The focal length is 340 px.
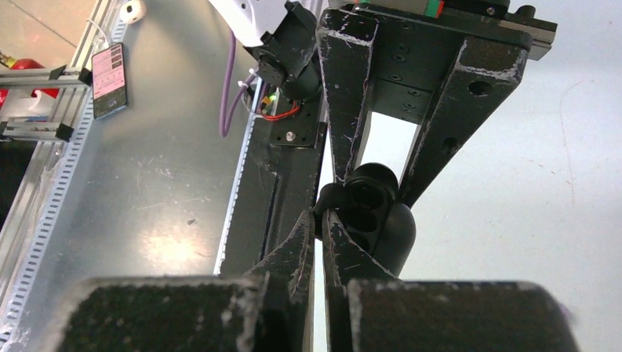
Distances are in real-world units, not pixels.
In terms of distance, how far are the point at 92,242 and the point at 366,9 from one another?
23.79 inches

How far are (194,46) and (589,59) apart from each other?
24.41 inches

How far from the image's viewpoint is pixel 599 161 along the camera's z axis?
382 mm

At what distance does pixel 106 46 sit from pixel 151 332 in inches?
32.90

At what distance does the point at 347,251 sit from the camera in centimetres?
9.6

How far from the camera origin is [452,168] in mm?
429

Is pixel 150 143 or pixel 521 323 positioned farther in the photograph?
pixel 150 143

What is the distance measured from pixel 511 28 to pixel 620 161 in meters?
0.398

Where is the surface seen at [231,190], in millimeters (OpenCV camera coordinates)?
(-119, 21, 513)

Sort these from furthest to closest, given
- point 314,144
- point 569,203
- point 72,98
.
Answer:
point 72,98
point 314,144
point 569,203

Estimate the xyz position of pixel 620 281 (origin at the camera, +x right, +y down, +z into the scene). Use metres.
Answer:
(0.326, 0.112, 0.342)

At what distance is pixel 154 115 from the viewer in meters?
0.608

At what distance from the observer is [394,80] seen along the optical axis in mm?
159

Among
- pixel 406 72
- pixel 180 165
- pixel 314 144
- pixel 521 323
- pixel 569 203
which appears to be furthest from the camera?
pixel 180 165

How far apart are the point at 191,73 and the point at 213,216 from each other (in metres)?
0.277

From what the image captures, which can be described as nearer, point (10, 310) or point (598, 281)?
point (598, 281)

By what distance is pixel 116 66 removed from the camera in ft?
2.199

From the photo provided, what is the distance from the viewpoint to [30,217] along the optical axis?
616mm

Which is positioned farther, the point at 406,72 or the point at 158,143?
the point at 158,143

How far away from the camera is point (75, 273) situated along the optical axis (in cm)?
54.8

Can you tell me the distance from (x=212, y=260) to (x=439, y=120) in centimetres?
42.6

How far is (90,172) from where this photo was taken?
610 millimetres

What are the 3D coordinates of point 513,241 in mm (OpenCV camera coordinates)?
(236, 77, 383)
